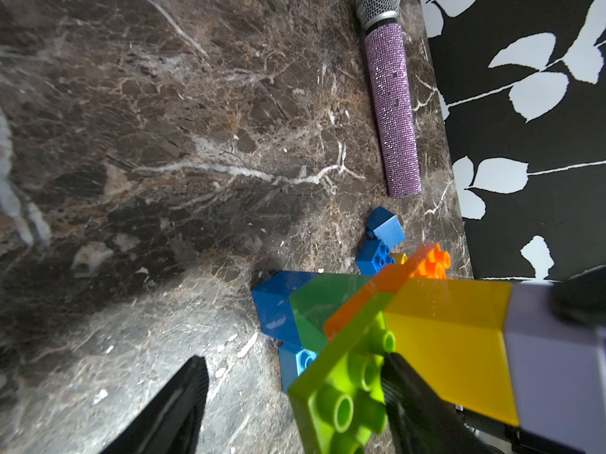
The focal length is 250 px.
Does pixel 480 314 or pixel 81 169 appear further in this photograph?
pixel 81 169

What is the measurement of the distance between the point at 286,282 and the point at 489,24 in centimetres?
64.5

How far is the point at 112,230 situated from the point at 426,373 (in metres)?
0.15

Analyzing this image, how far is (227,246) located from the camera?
0.17 metres

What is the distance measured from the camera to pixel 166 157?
141 millimetres

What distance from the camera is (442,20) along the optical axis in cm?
54.8

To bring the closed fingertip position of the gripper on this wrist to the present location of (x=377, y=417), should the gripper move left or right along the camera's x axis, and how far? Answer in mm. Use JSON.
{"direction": "right", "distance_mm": 30}

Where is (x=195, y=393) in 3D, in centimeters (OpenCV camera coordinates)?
(-3.6, 5.2, 8.5)

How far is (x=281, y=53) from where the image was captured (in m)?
0.21

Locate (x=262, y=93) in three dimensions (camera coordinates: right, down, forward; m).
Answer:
(-0.032, -0.098, 0.195)

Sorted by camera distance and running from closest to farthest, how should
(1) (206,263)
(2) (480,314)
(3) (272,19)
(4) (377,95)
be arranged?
(2) (480,314), (1) (206,263), (3) (272,19), (4) (377,95)

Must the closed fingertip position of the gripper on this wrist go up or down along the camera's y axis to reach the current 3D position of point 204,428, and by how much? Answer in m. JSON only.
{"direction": "down", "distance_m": 0.060}

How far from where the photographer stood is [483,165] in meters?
0.58

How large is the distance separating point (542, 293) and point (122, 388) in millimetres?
177

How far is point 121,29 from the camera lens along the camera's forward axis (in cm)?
12.9

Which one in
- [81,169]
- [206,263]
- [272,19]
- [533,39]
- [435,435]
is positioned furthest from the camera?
[533,39]

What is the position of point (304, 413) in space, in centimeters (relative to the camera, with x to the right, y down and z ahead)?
(0.0, 5.1, 7.6)

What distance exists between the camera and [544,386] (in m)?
0.08

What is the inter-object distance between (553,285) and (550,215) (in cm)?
61.7

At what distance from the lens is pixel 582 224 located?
20.34 inches

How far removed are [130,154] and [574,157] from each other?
0.70 meters

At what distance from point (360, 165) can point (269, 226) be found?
0.15m

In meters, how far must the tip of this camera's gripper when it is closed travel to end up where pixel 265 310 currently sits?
0.08

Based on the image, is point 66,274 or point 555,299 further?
point 66,274

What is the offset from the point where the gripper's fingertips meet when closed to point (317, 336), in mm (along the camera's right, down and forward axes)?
(12, 6, 39)

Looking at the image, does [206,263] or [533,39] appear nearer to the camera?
[206,263]

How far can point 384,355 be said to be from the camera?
0.322 ft
